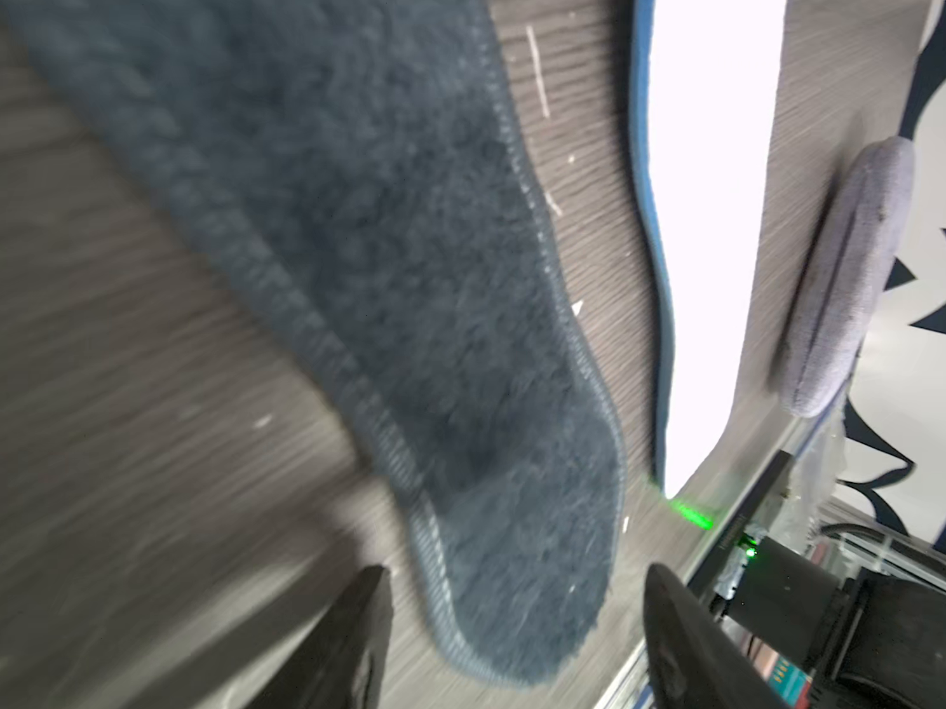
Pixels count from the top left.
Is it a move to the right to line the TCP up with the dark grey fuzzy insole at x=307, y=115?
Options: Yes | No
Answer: No
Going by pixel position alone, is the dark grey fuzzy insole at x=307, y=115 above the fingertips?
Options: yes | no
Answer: yes
